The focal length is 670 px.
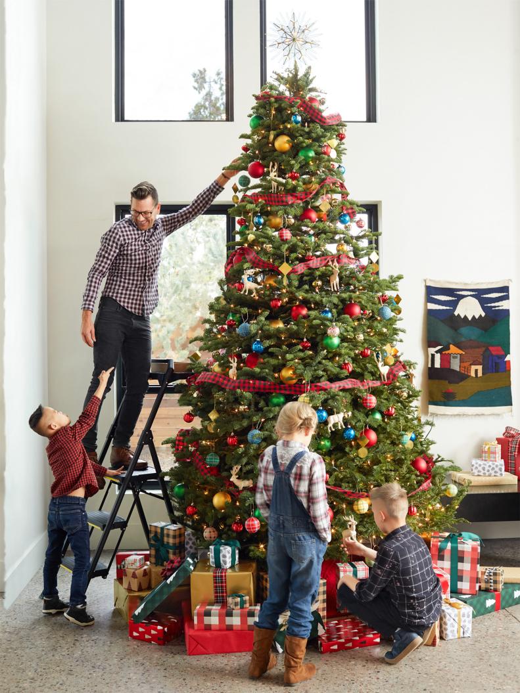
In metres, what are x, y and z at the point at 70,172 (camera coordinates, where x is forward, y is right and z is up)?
(4.69, -1.33, 1.22)

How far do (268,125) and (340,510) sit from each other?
2.05m

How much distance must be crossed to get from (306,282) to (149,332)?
108cm

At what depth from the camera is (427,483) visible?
11.1ft

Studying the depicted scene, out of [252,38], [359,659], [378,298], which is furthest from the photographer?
[252,38]

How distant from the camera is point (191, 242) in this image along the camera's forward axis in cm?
490

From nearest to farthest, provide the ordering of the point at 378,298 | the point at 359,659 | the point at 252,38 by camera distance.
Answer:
the point at 359,659, the point at 378,298, the point at 252,38

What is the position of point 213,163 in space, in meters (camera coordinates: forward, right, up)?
(4.72, -0.32, 1.29)

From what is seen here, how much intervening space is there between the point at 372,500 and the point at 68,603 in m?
1.80

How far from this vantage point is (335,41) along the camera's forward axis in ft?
16.2

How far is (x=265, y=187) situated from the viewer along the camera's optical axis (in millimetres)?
3561

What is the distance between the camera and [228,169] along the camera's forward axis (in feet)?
12.3

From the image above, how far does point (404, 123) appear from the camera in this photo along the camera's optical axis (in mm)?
4824

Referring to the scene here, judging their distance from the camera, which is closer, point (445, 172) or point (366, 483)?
point (366, 483)

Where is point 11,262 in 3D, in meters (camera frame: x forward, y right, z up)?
(3.83, -1.42, 0.48)

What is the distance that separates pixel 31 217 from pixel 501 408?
11.5 ft

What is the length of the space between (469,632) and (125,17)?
4.54 metres

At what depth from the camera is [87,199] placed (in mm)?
4695

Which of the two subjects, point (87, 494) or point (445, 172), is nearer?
point (87, 494)

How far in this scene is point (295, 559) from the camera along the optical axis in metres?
2.71

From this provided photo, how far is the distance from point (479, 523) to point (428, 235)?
6.99 feet

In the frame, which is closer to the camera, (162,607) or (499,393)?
(162,607)

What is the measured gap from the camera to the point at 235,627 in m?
3.06
